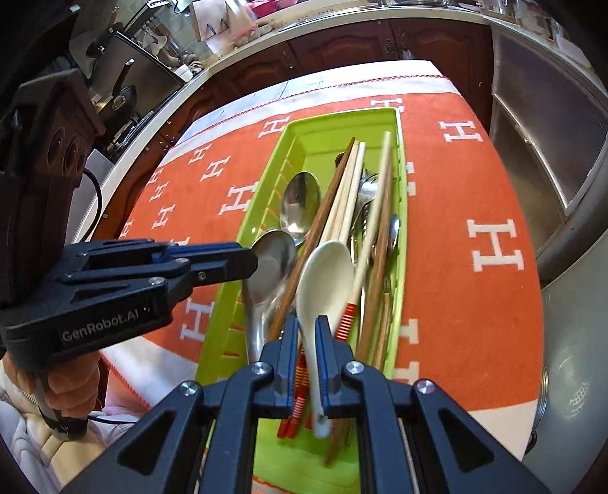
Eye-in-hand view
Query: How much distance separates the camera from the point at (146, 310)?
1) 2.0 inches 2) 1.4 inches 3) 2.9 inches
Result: 3
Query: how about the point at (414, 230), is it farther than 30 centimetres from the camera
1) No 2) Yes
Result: 1
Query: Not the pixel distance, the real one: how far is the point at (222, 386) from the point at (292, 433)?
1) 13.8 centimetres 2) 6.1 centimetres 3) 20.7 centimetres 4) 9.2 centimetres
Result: 4
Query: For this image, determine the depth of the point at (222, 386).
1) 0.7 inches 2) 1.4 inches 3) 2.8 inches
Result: 3
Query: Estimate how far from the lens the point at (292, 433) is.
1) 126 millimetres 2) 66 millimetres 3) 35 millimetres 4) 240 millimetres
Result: 1
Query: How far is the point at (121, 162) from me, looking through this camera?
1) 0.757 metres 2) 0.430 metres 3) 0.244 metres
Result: 2
